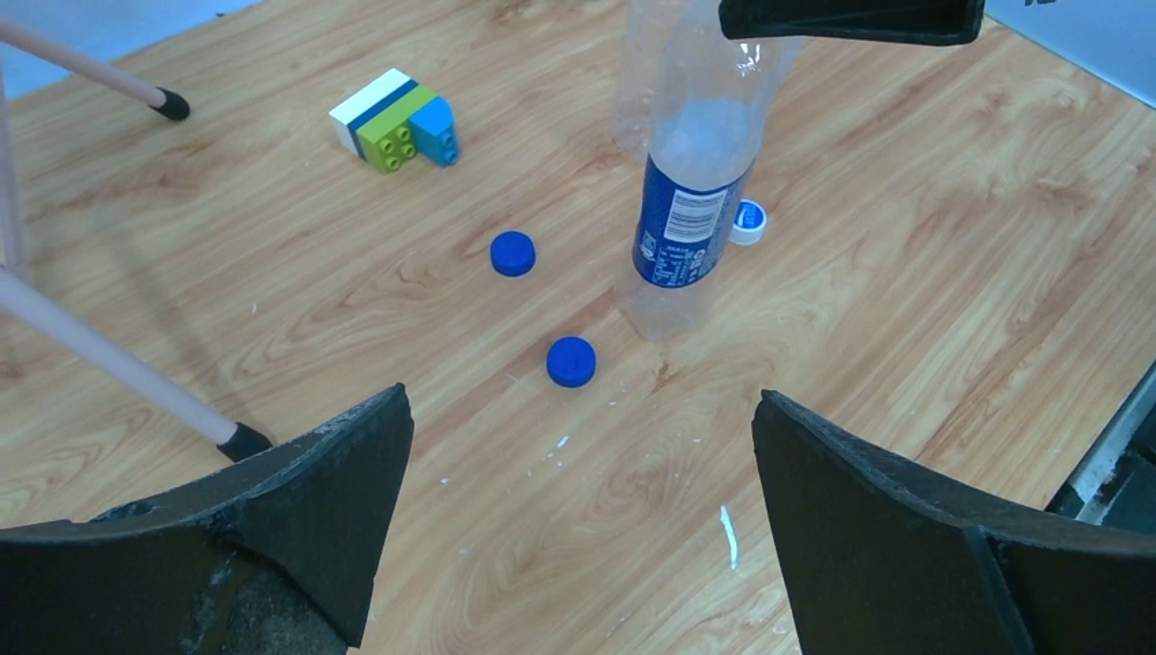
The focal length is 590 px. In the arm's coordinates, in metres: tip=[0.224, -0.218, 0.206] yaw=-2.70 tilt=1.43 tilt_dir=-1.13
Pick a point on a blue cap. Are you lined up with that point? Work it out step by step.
Blue cap: at (571, 360)
Going straight down, the gripper lands at: (579, 551)
Error right in the picture ≈ -0.006 m
Error up in the picture ≈ 0.106 m
Picture right, in the arm's axes = (cos(yaw), sin(yaw)) = (cos(-2.70), sin(-2.70)) = (-0.904, -0.427)
Picture up, in the arm's axes = (-sin(yaw), cos(yaw)) = (0.427, -0.904)
Move = error right · picture right + error up · picture up = -0.006 · (-0.904, -0.427) + 0.106 · (0.427, -0.904) = (0.051, -0.093) m
Goal = tip + move = (0.224, -0.218) + (0.051, -0.093) = (0.275, -0.311) m
Length of the move = √(0.051² + (-0.093)²) = 0.106 m
Lined up (within 0.02 m)? 0.106 ≥ 0.02, so no
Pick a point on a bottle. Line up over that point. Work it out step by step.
Bottle: at (720, 75)
Going straight down, the gripper lands at: (579, 551)
Error right in the picture ≈ 0.050 m
Error up in the picture ≈ 0.136 m
Picture right, in the arm's axes = (cos(yaw), sin(yaw)) = (cos(-2.70), sin(-2.70)) = (-0.904, -0.427)
Picture up, in the arm's axes = (-sin(yaw), cos(yaw)) = (0.427, -0.904)
Move = error right · picture right + error up · picture up = 0.050 · (-0.904, -0.427) + 0.136 · (0.427, -0.904) = (0.013, -0.144) m
Goal = tip + move = (0.224, -0.218) + (0.013, -0.144) = (0.237, -0.362) m
Length of the move = √(0.013² + (-0.144)²) = 0.145 m
Lined up before the move (within 0.02 m)? 0.145 ≥ 0.02, so no
